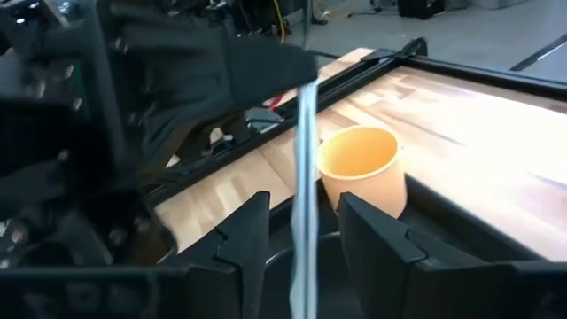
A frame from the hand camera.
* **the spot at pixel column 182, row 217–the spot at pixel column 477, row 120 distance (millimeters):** 459
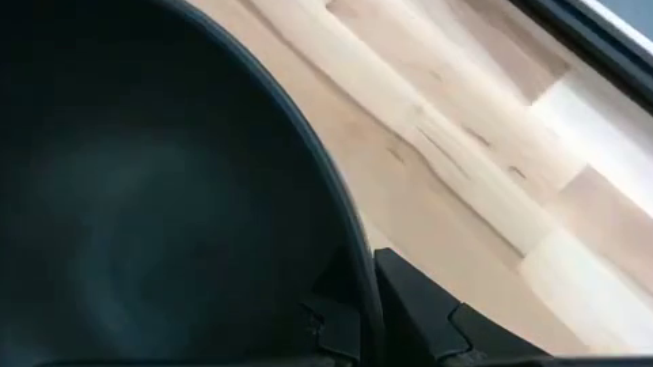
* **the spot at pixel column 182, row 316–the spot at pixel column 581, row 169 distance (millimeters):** 264
